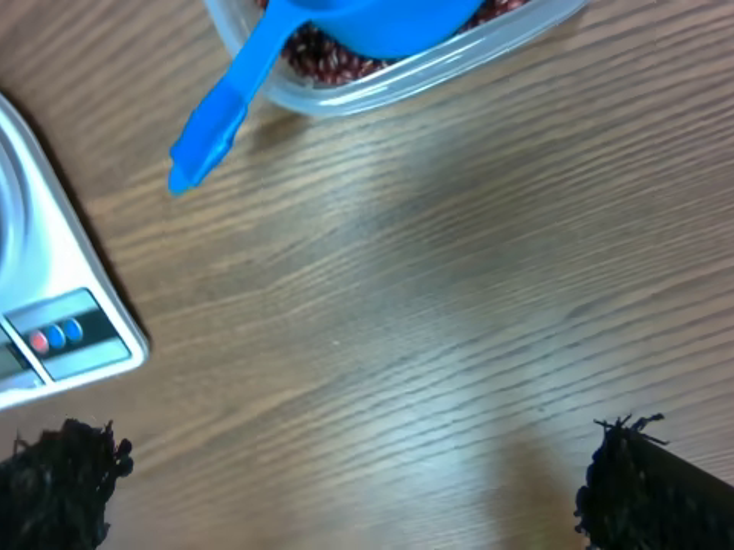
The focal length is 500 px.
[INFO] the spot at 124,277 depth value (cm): 31.4
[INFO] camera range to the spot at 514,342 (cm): 29.6
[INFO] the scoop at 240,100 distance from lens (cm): 18.6
